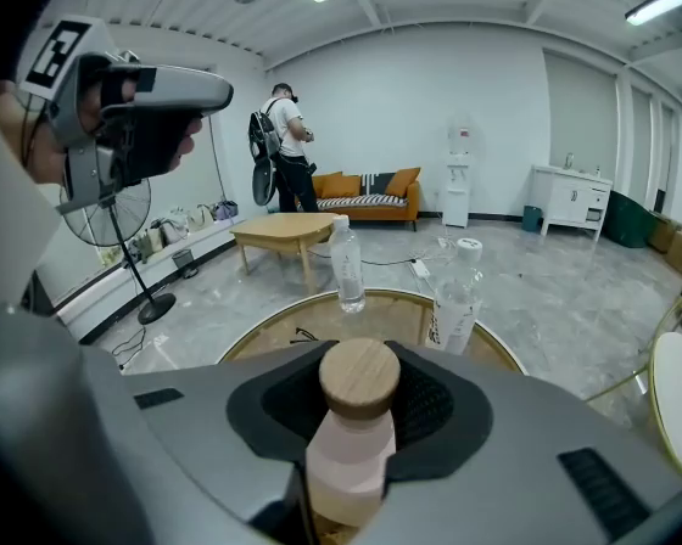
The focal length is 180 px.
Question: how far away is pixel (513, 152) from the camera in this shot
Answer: 1.40 meters

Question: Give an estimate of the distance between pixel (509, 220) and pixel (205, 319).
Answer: 3.47 meters

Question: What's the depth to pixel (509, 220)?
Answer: 1.85 meters

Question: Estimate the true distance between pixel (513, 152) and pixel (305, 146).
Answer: 2.96 meters

